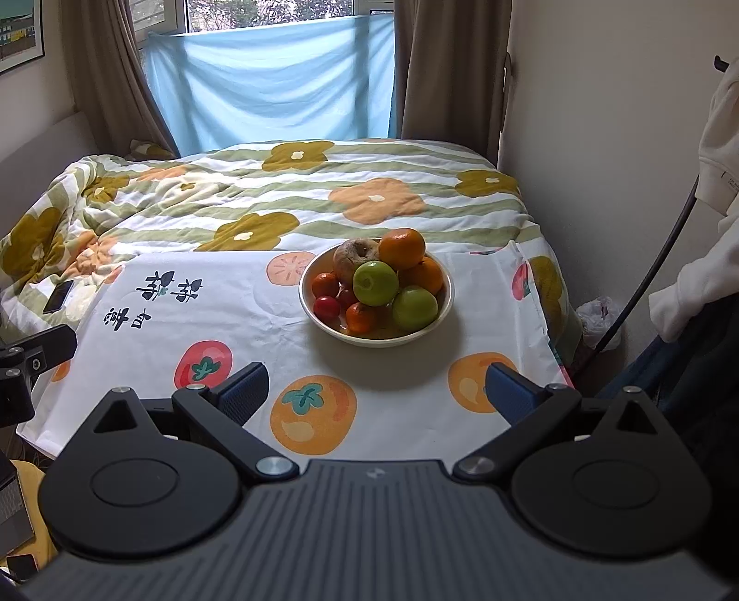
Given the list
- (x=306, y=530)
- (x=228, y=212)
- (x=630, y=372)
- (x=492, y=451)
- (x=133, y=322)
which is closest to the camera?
(x=306, y=530)

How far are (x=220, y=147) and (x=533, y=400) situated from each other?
189.1 cm

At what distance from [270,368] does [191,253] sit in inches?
11.83

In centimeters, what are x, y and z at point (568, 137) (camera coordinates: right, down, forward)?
(64.2, -48.4, 92.6)

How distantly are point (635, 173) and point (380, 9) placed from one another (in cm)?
130.7

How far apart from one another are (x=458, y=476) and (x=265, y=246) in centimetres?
82.9

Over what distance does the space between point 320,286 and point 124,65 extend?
1718mm

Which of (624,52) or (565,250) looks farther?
(565,250)

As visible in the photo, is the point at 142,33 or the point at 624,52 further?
the point at 142,33

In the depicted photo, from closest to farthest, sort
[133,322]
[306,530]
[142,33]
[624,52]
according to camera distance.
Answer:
[306,530], [133,322], [624,52], [142,33]

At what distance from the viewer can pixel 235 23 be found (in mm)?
1204

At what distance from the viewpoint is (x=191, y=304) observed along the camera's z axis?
1.480 ft

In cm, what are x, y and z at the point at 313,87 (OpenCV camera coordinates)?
(-29.0, -95.6, 146.2)

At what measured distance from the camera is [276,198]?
1030 mm

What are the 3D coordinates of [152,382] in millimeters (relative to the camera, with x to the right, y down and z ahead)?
(-275, 122, 350)

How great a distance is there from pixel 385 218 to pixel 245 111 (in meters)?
1.112

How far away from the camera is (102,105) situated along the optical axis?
119.2cm

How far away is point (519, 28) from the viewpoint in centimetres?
103.8

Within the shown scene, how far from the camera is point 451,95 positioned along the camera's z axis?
53.89 inches

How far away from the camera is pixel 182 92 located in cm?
137.1

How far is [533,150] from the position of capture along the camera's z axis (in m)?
1.164

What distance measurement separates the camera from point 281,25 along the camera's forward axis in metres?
1.232

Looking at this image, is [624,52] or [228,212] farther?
[228,212]
